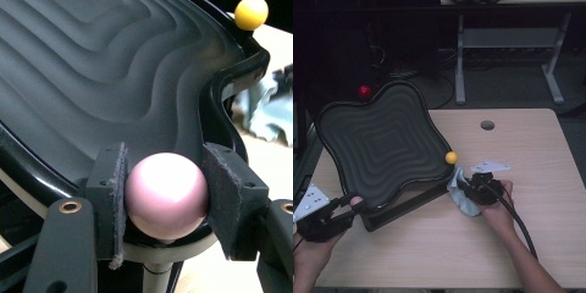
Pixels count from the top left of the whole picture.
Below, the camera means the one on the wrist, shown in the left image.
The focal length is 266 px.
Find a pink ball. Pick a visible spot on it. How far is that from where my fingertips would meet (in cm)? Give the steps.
Where the fingertips would meet: at (164, 164), depth: about 11.4 cm
Pink ball: at (164, 194), depth: about 8.6 cm
Ahead = object depth - fingertip depth = 8.6 - 11.4 = -2.8 cm
Right of the fingertips: about -0.2 cm
Down from the fingertips: about 0.8 cm
Straight-line distance = sqrt(ahead^2 + right^2 + down^2) = sqrt((-2.8)^2 + (-0.2)^2 + 0.8^2) = 2.9 cm
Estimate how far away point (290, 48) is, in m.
0.53
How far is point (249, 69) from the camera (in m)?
0.24
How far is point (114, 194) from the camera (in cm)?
7.4
